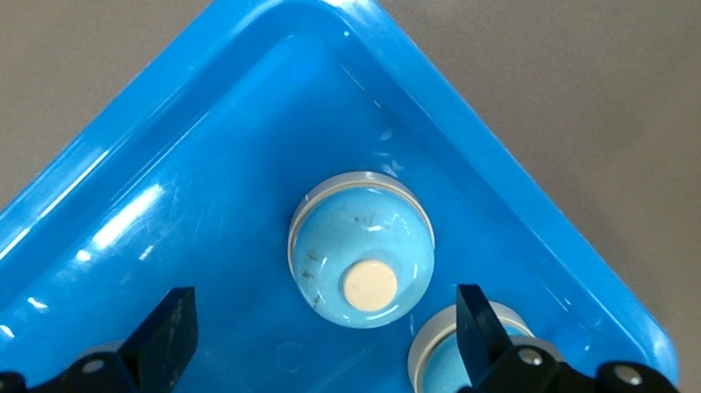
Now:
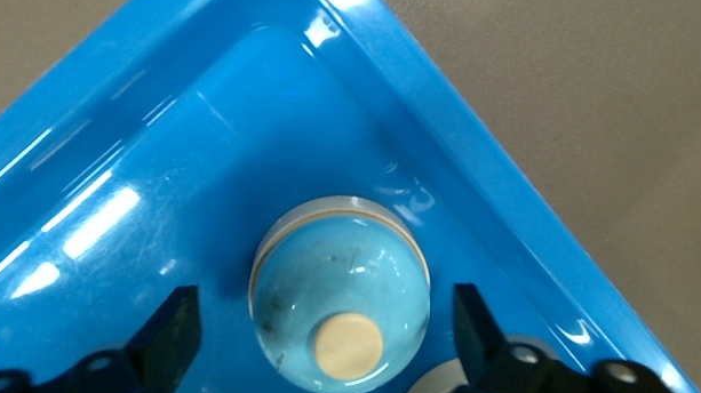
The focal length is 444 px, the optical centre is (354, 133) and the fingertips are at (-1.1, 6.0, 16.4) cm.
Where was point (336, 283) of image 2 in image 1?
[359, 239]
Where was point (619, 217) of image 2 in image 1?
[594, 184]
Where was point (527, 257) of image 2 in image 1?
[516, 219]
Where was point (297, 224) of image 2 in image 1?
[325, 194]
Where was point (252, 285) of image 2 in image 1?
[290, 243]
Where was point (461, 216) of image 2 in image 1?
[458, 184]
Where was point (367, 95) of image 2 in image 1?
[377, 89]
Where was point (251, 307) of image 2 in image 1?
[290, 262]
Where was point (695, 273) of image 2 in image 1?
[661, 229]
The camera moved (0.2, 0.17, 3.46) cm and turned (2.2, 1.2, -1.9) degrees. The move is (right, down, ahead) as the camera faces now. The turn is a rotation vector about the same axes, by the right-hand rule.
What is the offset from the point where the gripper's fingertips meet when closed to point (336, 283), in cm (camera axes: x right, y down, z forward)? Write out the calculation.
In image 1: (359, 239)
Lens distortion: small
Corrected for the turn = (359, 239) rotated by (-2.2, -1.2, 1.9) degrees = (346, 257)
Disparity in y = 257 − 283 = -26 px
Pixels from centre = 257 − 133 = 124 px
Depth = (focal length × move down − pixels from centre × move ahead) / disparity = (444 × 0.17 − 124 × 3.46) / (-26) = (75.48 − 429.04) / (-26) = -353.56 / (-26) = 13.6 cm
Right of the camera = (x − centre x) × depth / focal length = (336 − 354) × 13.6 / 444 = -0.6 cm
Down from the camera = (y − centre y) × depth / focal length = (283 − 133) × 13.6 / 444 = 4.6 cm
From the fingertips = (right, down, depth) − fingertips = (-0.6, 4.6, 13.6) − (-1.1, 6.0, 16.4) = (0.5, -1.4, -2.8) cm
Between the fingers? maybe
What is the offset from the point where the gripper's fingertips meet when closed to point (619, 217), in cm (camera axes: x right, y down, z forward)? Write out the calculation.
In image 1: (594, 184)
Lens distortion: small
Corrected for the turn = (594, 184) rotated by (-2.2, -1.2, 1.9) degrees = (581, 208)
Disparity in x = 581 − 619 = -38 px
Pixels from centre = 581 − 354 = 227 px
Depth = (focal length × move right − pixels from centre × move ahead) / disparity = (444 × 0.2 − 227 × 3.46) / (-38) = (88.8 − 785.42) / (-38) = -696.62 / (-38) = 18.3 cm
Right of the camera = (x − centre x) × depth / focal length = (619 − 354) × 18.3 / 444 = 10.9 cm
Down from the camera = (y − centre y) × depth / focal length = (217 − 133) × 18.3 / 444 = 3.5 cm
From the fingertips = (right, down, depth) − fingertips = (10.9, 3.5, 18.3) − (-1.1, 6.0, 16.4) = (12.0, -2.5, 1.9) cm
Between the fingers? no
